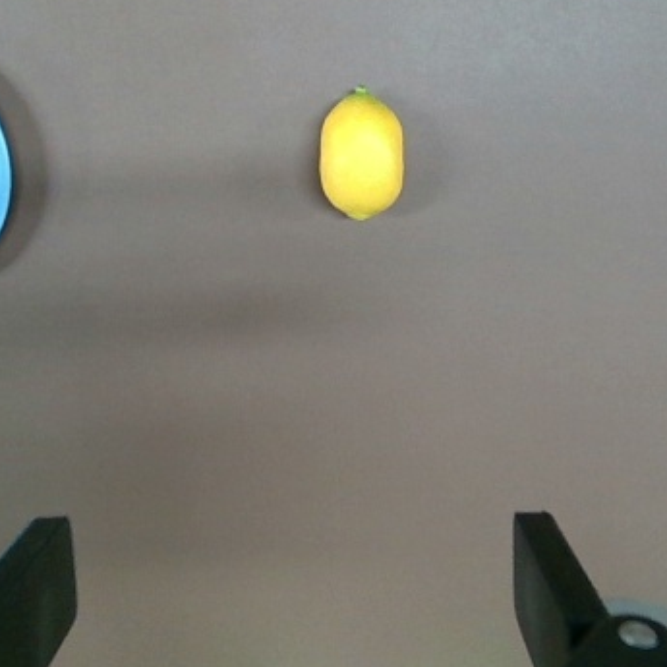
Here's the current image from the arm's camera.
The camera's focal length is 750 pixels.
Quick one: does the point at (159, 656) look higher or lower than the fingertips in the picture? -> lower
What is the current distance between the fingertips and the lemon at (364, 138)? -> approx 0.359 m
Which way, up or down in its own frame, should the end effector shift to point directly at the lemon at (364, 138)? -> up
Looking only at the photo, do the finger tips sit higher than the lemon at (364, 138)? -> no
